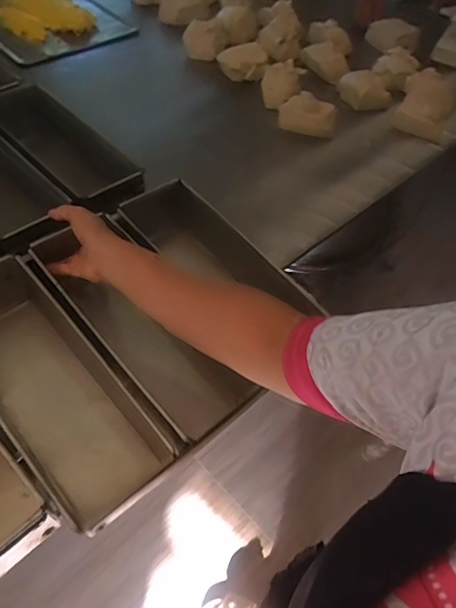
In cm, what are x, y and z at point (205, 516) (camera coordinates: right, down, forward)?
(-6.5, 61.2, 122.3)

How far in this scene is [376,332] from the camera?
0.930ft

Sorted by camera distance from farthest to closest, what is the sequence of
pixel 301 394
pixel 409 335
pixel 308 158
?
pixel 308 158 > pixel 301 394 > pixel 409 335

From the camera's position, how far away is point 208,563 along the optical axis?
1147 mm

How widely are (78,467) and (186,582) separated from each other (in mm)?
828

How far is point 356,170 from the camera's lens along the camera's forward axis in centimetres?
89.5

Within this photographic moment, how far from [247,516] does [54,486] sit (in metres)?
0.895

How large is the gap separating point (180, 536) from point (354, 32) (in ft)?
4.784

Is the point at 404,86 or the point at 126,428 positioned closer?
the point at 126,428

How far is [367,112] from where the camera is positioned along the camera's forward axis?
99.8cm

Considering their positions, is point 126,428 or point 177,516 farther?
point 177,516

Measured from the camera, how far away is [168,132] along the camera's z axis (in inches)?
38.98

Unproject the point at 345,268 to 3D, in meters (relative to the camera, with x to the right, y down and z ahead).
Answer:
(0.471, -0.140, 1.751)

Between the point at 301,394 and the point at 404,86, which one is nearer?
the point at 301,394

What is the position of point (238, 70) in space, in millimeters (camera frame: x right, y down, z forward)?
(24, -511, 995)

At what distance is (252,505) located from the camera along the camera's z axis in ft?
4.047

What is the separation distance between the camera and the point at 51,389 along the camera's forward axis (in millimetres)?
539

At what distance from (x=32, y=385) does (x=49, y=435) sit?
0.069 meters

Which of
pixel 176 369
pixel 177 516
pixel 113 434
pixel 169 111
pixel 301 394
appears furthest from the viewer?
pixel 177 516

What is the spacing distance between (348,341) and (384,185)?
674 millimetres

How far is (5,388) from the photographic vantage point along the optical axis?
0.530 meters

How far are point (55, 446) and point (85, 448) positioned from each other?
0.035 m

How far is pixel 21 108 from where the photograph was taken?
82.8 centimetres
